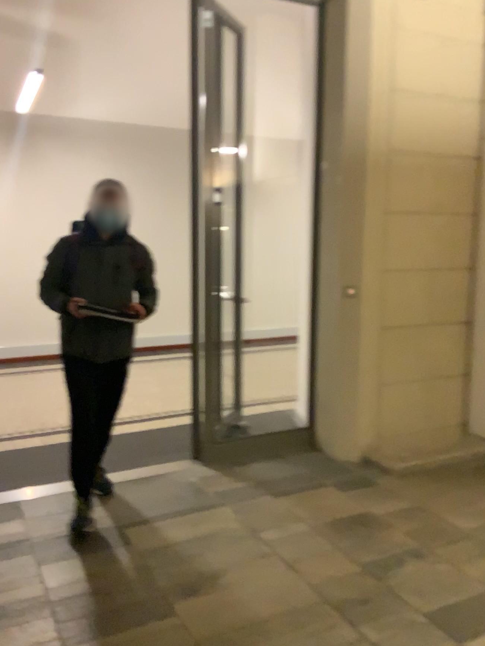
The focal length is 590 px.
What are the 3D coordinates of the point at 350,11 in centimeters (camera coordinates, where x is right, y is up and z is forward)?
(69, 199, 374)

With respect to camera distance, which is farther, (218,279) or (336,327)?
(336,327)

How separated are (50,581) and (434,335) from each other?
287 centimetres

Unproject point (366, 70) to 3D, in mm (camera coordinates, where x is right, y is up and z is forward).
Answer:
(789, 1605, 3730)

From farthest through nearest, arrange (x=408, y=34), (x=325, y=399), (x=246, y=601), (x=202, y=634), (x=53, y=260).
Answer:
(x=325, y=399)
(x=408, y=34)
(x=53, y=260)
(x=246, y=601)
(x=202, y=634)

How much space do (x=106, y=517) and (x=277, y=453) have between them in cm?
137

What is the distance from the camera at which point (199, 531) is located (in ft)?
10.1

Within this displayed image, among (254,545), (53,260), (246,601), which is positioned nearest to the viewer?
(246,601)

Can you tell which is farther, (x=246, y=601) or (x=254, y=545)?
(x=254, y=545)

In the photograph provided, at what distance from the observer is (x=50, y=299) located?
3209 millimetres

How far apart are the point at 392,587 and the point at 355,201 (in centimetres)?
234

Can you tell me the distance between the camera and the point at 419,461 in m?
4.13

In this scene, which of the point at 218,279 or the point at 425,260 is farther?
the point at 425,260

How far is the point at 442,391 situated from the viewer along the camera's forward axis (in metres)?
4.27

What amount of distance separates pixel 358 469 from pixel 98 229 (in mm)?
2250

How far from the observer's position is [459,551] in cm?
293

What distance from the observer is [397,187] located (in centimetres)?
387

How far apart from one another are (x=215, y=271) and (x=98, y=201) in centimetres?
94

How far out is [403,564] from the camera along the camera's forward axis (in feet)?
9.18

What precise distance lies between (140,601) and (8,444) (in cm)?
224

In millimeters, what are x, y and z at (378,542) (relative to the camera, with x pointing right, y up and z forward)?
(675, -1095, 3000)

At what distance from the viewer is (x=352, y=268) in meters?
3.98

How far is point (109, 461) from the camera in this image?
13.2 feet
